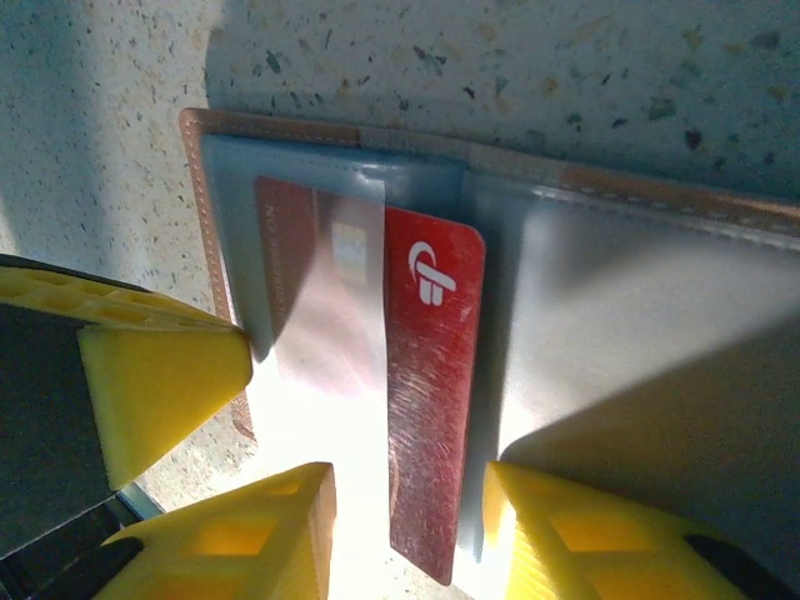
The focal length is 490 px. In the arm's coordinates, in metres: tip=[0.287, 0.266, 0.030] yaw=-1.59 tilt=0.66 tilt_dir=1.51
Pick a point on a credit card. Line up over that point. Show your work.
Credit card: pixel (431, 413)
Going straight down, the gripper lands at: (434, 461)
Error right in the picture ≈ 0.000 m
Error up in the picture ≈ 0.012 m
Picture right, in the arm's axes = (cos(yaw), sin(yaw)) = (cos(-1.59), sin(-1.59)) = (-0.019, -1.000)
Picture up, in the arm's axes = (-sin(yaw), cos(yaw)) = (1.000, -0.019)
Move = error right × picture right + error up × picture up = 0.000 × (-0.019, -1.000) + 0.012 × (1.000, -0.019) = (0.012, 0.000) m
Target = tip + move = (0.287, 0.266) + (0.012, 0.000) = (0.299, 0.266) m
Distance to move = √(0.012² + 0.000²) = 0.012 m
Already lined up (within 0.02 m)? 0.012 < 0.02, so yes
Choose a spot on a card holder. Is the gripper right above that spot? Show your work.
Card holder: pixel (624, 314)
Going straight down, the gripper lands at: (434, 461)
Error right in the picture ≈ 0.028 m
Error up in the picture ≈ 0.039 m
Picture right, in the arm's axes = (cos(yaw), sin(yaw)) = (cos(-1.59), sin(-1.59)) = (-0.019, -1.000)
Picture up, in the arm's axes = (-sin(yaw), cos(yaw)) = (1.000, -0.019)
Move = error right × picture right + error up × picture up = 0.028 × (-0.019, -1.000) + 0.039 × (1.000, -0.019) = (0.038, -0.029) m
Target = tip + move = (0.287, 0.266) + (0.038, -0.029) = (0.325, 0.237) m
Distance to move = √(0.038² + (-0.029)²) = 0.048 m
Lined up (within 0.02 m)? 0.048 ≥ 0.02, so no
